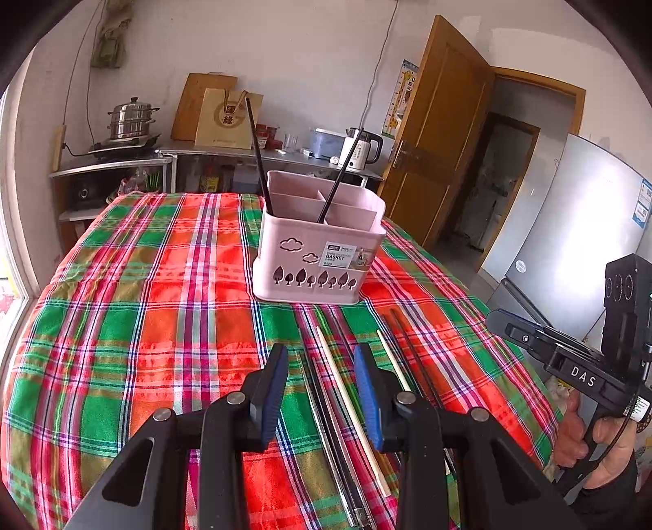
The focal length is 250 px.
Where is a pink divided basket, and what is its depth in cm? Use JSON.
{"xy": [309, 262], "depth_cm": 29.1}
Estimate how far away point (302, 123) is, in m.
1.36
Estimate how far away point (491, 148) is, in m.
2.54
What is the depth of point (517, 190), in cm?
202.5
